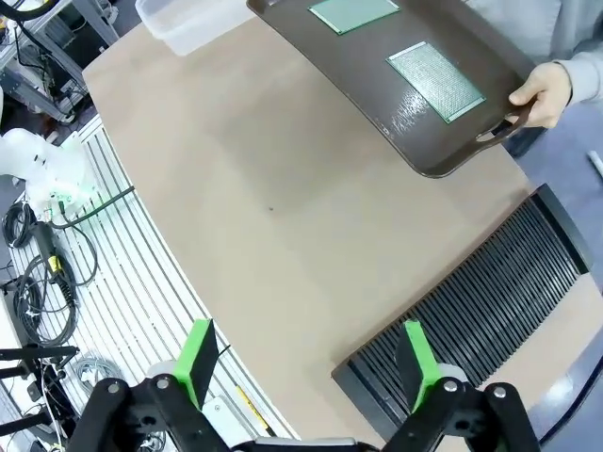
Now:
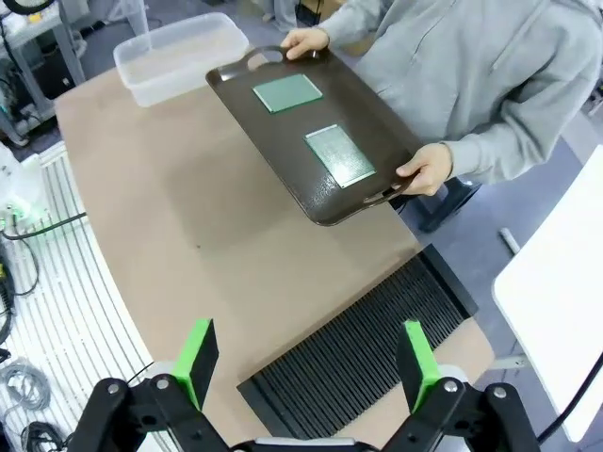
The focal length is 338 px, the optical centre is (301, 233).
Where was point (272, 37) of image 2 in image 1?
out of view
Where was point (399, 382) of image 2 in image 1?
[513, 354]
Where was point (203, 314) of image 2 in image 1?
[286, 288]
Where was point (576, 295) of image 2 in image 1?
out of view
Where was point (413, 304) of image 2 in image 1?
[528, 258]
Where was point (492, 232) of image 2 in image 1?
[580, 155]
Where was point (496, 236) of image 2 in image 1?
[584, 160]
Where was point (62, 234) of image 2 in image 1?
[116, 212]
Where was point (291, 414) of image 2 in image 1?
[395, 400]
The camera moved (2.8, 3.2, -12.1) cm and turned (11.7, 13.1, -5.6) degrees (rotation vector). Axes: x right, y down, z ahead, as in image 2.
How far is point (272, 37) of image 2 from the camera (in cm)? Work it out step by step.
Match in image 1: out of view, so can't triangulate
Depth: about 207.2 cm
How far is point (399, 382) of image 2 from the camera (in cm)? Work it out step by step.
Match in image 1: (513, 354)
Lens distortion: too large to triangulate
Depth: about 58.7 cm
